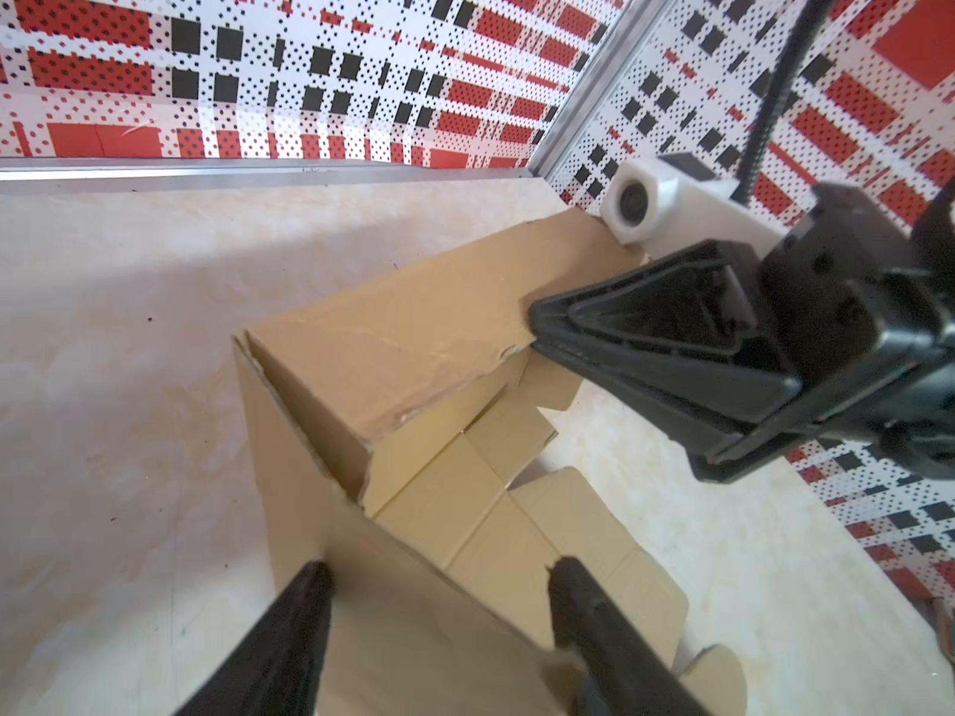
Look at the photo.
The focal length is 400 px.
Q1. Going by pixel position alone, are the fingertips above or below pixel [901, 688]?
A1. In the photo, the fingertips are above pixel [901, 688].

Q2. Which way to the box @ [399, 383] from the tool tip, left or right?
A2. Left, I think.

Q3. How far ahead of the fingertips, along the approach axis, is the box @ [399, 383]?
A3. Close to 3.7 cm.

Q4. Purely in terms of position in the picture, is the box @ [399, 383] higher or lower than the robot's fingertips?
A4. In the picture, the box @ [399, 383] appears higher than the robot's fingertips.

